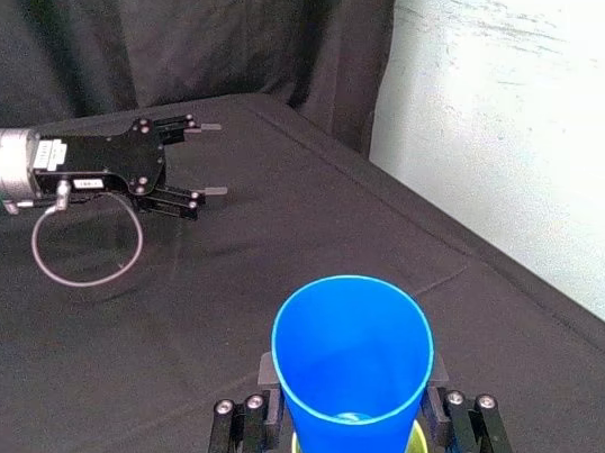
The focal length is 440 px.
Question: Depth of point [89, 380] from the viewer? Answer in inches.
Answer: 13.5 in or so.

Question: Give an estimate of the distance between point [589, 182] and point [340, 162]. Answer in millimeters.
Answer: About 364 mm, straight-line.

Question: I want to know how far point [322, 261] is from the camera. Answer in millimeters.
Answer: It's roughly 459 mm from the lens.

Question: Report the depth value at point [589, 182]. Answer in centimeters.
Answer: 62.0 cm, roughly.

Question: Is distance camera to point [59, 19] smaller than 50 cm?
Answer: Nope

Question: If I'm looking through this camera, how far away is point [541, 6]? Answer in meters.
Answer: About 0.620 m from the camera.

